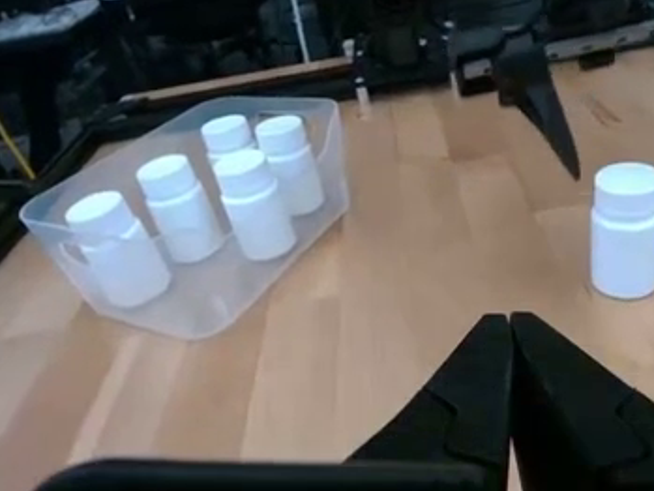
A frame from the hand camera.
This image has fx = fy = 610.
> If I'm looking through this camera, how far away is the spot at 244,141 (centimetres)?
Approx. 49.1 centimetres
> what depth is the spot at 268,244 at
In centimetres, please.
Approx. 41.3 centimetres
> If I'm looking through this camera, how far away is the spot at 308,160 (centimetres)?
Approx. 43.9 centimetres
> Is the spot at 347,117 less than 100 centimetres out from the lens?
Yes
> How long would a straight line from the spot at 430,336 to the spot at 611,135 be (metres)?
Approx. 0.278 metres
